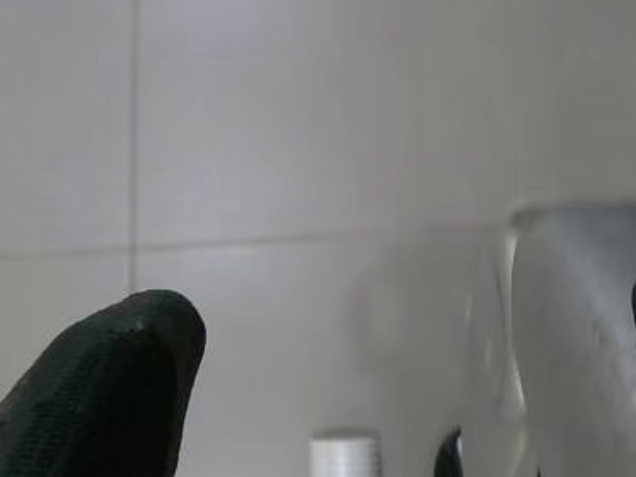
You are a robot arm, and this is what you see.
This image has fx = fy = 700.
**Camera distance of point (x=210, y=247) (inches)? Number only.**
22.8

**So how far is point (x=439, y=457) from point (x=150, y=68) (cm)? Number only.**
41.0

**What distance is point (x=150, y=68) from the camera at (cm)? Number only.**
62.9

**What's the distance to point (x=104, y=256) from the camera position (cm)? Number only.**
57.9

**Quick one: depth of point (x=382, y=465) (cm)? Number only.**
52.9

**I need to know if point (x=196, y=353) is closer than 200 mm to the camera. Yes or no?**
Yes

